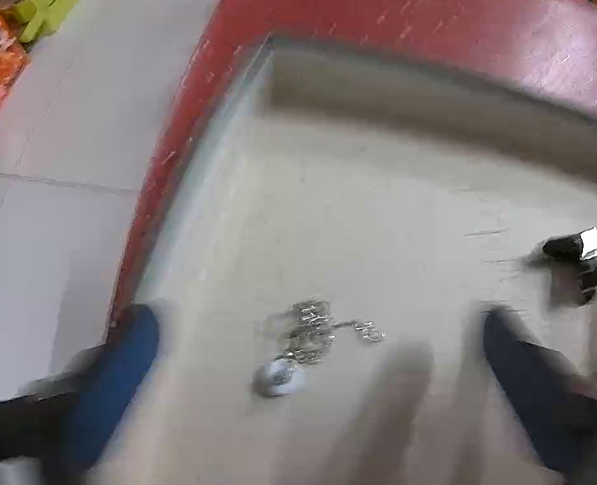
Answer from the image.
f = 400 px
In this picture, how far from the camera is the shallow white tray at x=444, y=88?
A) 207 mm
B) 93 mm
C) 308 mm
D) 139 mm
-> D
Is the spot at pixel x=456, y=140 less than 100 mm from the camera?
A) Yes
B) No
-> B
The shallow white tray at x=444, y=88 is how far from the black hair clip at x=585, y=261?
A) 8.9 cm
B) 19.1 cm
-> A
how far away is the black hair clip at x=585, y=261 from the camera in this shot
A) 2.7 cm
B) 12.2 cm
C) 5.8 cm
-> B
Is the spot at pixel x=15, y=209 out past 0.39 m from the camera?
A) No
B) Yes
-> B
